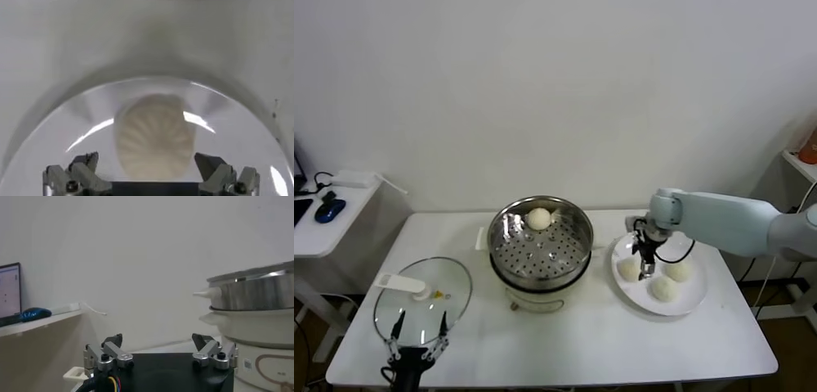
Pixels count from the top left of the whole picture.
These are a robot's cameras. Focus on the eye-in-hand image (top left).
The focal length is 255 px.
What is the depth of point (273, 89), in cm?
29.0
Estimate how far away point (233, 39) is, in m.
0.286
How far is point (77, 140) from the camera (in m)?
0.262
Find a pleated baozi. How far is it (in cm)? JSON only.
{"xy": [154, 138], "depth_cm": 27.2}
